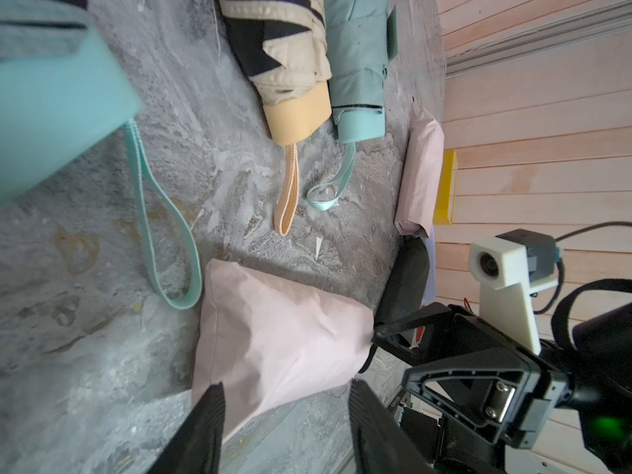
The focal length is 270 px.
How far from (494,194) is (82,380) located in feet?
2.691

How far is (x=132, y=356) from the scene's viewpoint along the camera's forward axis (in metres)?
0.103

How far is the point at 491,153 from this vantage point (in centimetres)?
71.7

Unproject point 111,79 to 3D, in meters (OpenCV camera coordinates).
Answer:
(-0.060, -0.043, 0.073)

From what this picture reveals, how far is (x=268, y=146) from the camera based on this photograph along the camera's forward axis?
168 mm

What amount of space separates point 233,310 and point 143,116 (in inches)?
3.38

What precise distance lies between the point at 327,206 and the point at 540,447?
0.777 meters

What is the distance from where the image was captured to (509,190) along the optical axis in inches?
27.36

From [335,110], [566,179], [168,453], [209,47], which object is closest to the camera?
[168,453]

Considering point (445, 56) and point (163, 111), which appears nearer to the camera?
point (163, 111)

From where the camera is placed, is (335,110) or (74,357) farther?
(335,110)

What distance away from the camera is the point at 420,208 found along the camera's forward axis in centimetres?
38.9

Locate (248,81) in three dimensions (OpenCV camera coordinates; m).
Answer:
(-0.040, -0.084, 0.151)

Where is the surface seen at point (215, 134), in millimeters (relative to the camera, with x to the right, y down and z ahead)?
(-53, -50, 134)

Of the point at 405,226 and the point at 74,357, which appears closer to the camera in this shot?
the point at 74,357

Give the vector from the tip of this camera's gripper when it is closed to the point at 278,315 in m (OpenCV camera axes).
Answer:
(-0.008, -0.017, 0.033)

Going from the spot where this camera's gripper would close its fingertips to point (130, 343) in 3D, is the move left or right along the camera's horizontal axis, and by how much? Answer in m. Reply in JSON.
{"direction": "left", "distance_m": 0.067}

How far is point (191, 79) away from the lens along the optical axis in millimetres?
121

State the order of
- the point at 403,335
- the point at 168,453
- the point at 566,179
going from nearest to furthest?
the point at 168,453
the point at 403,335
the point at 566,179

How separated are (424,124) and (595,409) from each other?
0.353 metres

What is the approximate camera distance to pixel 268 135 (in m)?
0.168

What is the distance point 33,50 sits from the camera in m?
0.056

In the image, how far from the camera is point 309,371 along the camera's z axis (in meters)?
0.145

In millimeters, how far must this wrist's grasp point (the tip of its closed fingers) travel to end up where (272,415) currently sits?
117

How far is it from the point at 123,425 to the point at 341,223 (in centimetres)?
21.1

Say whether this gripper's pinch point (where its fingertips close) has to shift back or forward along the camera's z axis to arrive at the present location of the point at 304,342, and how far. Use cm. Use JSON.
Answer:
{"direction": "forward", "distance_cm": 4.3}

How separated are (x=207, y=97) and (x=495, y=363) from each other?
0.791ft
